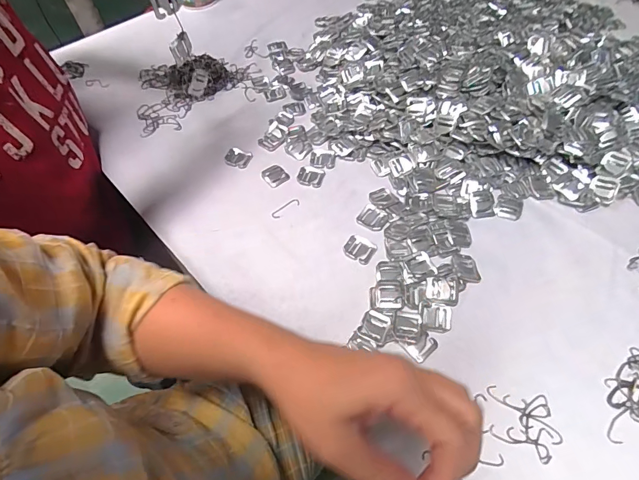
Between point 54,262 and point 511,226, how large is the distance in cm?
47.3

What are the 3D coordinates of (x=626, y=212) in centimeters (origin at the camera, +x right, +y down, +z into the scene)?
(38.4, -3.4, 48.6)

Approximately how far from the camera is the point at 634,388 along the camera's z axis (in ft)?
1.210

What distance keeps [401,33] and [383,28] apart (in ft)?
0.117

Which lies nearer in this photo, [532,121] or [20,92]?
[20,92]

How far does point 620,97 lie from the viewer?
522 millimetres

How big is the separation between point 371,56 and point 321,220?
33.0 cm

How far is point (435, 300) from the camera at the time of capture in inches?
16.71

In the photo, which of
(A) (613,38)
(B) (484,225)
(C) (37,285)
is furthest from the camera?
(A) (613,38)

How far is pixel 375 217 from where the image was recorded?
495mm

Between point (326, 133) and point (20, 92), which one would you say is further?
point (326, 133)

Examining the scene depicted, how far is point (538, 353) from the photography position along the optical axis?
39.5cm

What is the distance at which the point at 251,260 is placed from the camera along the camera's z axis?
0.473 m

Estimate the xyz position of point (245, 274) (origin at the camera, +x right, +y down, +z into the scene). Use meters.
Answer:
(-0.088, 0.041, 0.463)

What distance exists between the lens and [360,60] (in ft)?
2.158

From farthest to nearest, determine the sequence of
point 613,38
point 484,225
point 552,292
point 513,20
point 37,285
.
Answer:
point 613,38 → point 513,20 → point 484,225 → point 552,292 → point 37,285

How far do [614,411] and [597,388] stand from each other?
0.021 meters

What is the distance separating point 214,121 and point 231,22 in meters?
0.287

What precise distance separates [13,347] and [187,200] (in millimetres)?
342

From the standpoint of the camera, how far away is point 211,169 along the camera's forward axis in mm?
564

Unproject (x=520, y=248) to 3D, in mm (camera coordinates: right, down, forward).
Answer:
(241, 10, 466)

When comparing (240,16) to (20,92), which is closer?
(20,92)

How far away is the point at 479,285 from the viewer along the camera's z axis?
1.437ft
